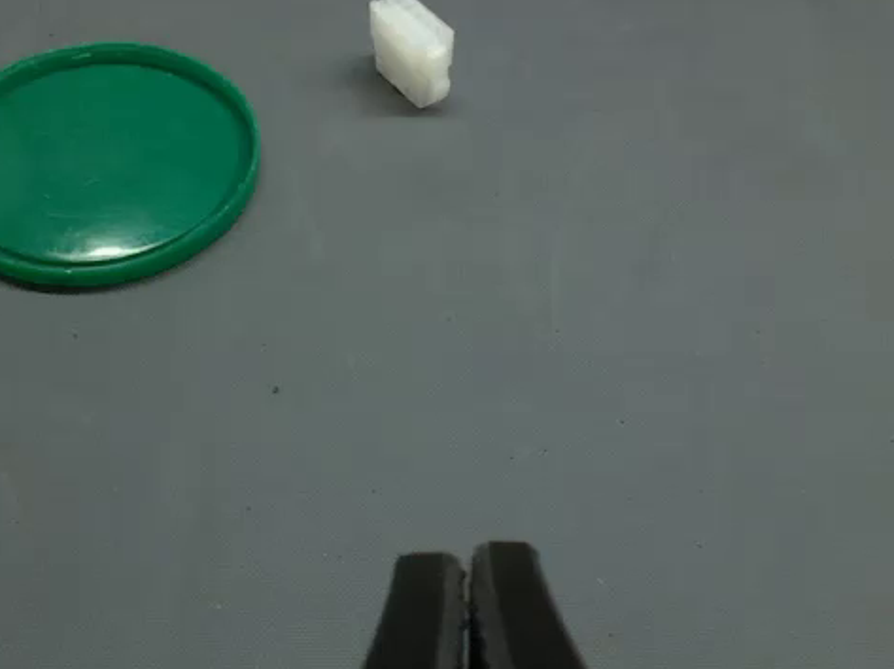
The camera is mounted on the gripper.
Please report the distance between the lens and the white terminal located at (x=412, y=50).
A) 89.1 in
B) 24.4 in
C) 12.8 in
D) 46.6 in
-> C) 12.8 in
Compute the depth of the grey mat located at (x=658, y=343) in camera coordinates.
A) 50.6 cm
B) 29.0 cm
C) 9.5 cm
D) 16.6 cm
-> B) 29.0 cm
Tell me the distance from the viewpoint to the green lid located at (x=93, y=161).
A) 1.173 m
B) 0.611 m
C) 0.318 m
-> C) 0.318 m
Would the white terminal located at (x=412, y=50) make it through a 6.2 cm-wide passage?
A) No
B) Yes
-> B) Yes
